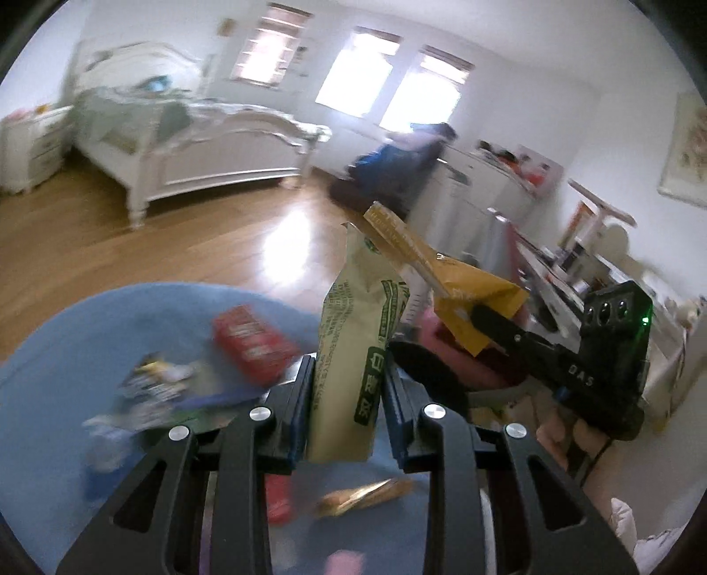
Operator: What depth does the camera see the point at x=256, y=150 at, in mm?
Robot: ~1749 mm
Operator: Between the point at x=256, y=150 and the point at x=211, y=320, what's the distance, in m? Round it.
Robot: ~1.90 m
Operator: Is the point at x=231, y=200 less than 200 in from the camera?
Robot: Yes
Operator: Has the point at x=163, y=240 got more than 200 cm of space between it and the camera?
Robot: No
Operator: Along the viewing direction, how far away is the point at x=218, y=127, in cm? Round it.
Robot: ~123 cm
